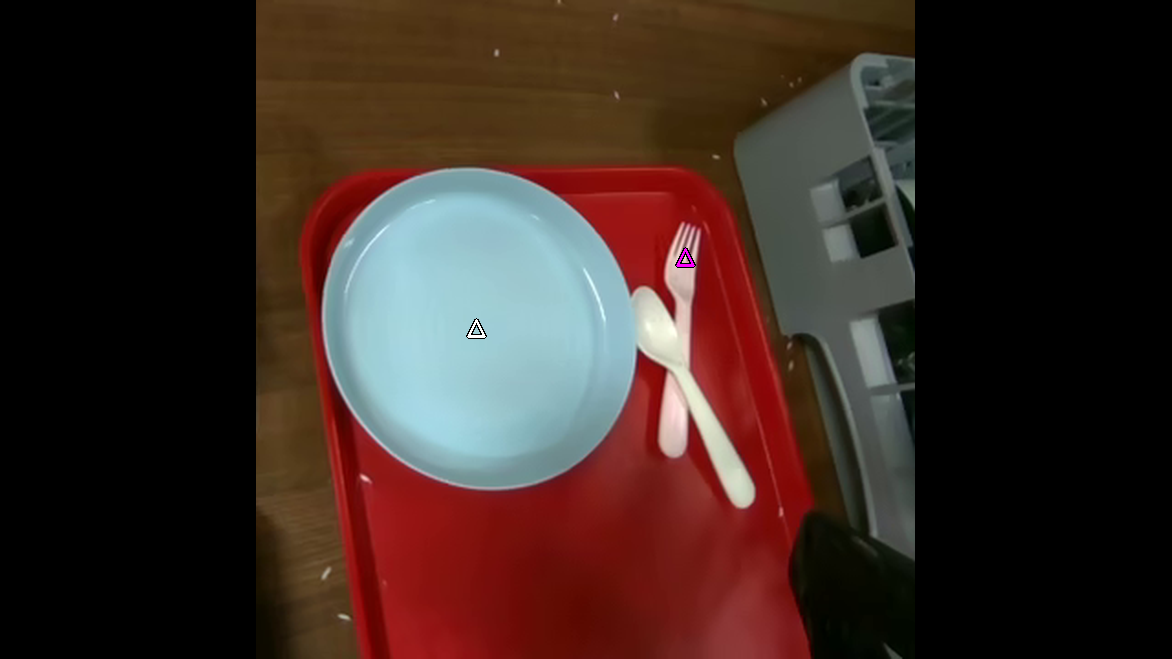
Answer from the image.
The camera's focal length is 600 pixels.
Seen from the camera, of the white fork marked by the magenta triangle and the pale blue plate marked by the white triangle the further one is the white fork.
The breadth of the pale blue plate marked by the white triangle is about 7.3in.
